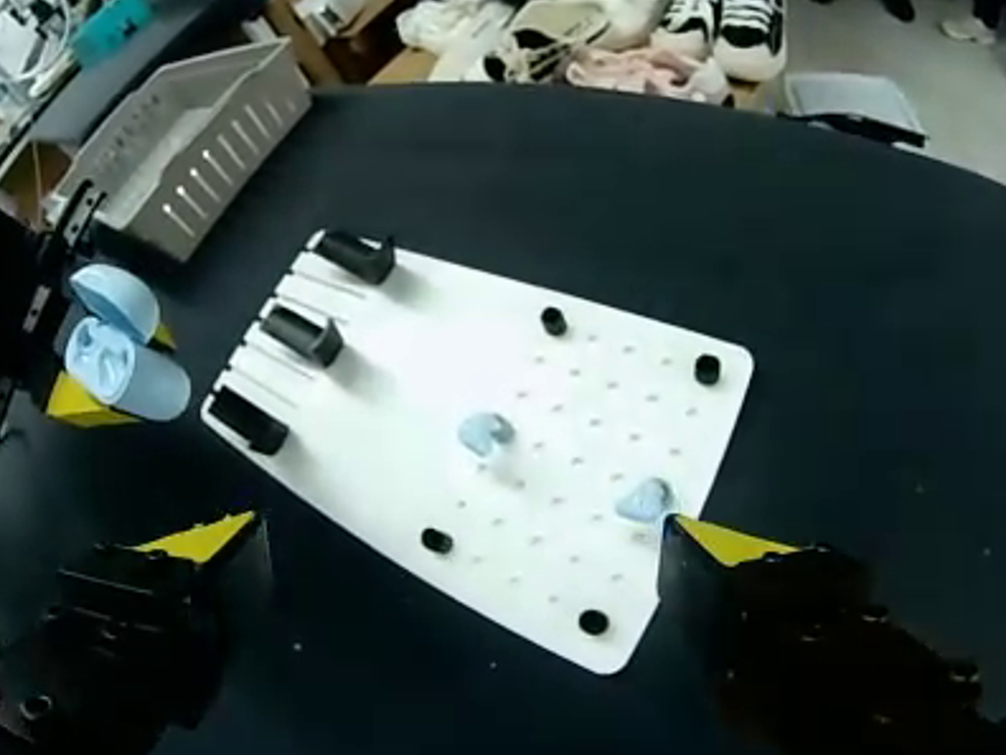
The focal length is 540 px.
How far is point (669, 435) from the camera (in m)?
0.222
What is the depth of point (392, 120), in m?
0.438
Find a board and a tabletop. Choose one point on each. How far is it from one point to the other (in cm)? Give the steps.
Board: pixel (407, 382), depth ≈ 28.5 cm
Tabletop: pixel (913, 273), depth ≈ 21.4 cm
Difference across the image ≈ 27.9 cm
Depth difference = 28.5 - 21.4 = 7.1 cm
Total distance = sqrt(difference across the image^2 + depth difference^2) = sqrt(27.9^2 + 7.1^2) = 28.8 cm
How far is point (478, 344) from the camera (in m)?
0.281
